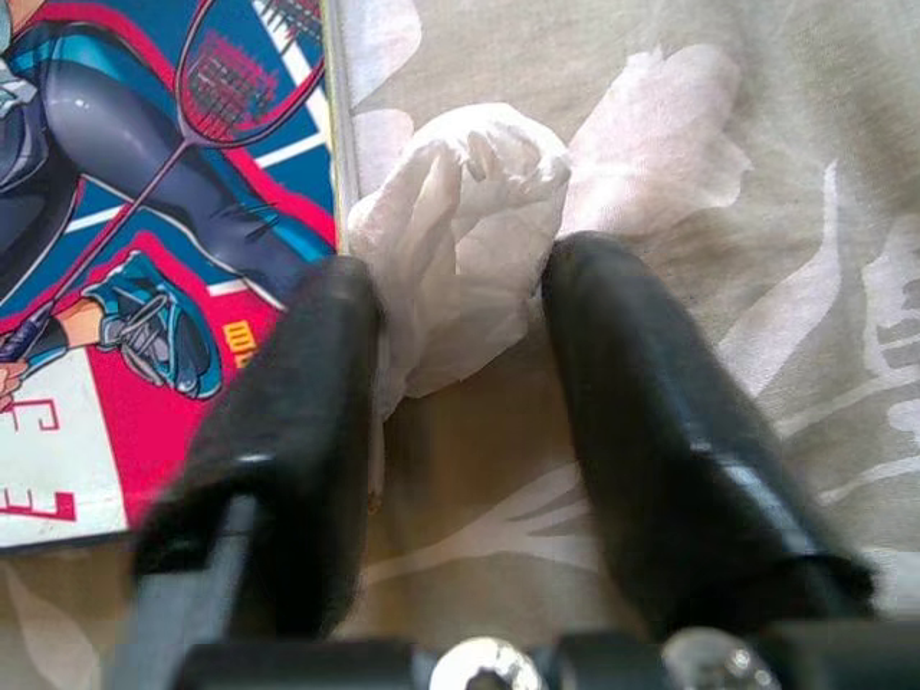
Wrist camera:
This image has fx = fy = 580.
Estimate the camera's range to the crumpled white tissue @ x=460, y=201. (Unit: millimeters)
89 millimeters

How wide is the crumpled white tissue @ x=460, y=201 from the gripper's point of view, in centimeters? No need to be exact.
3 centimeters

